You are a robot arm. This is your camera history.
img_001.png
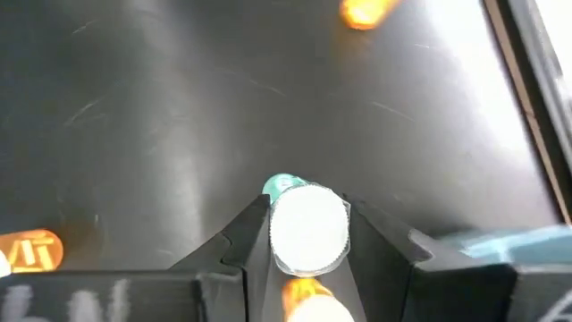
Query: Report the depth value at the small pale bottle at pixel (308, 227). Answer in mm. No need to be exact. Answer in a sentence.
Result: The depth of the small pale bottle at pixel (308, 227) is 93 millimeters.
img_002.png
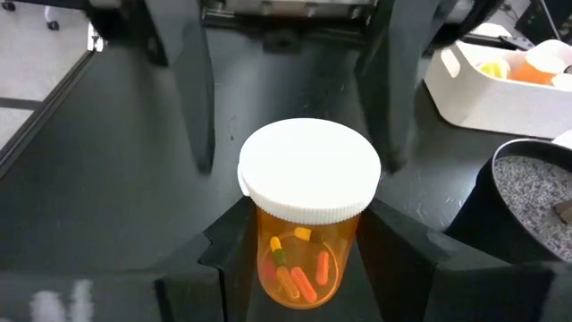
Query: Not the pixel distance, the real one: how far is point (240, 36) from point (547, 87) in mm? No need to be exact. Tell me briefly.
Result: The distance from point (240, 36) to point (547, 87) is 419 millimeters.
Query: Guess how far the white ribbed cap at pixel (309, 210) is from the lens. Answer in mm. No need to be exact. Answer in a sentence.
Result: Looking through the camera, the white ribbed cap at pixel (309, 210) is about 76 millimeters away.
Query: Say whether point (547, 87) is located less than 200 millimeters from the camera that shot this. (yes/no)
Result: No
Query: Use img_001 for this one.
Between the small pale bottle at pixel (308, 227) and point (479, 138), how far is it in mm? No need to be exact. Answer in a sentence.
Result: The vector from point (479, 138) to the small pale bottle at pixel (308, 227) has a length of 279 millimeters.
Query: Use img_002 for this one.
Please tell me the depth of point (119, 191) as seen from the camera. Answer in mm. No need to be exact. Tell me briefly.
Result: The photo places point (119, 191) at a depth of 262 millimeters.
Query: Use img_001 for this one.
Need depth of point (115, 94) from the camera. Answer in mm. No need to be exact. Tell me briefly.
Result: The distance from the camera to point (115, 94) is 254 millimeters.
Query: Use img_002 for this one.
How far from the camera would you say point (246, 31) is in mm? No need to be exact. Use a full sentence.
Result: The distance between the camera and point (246, 31) comes out to 487 millimeters.
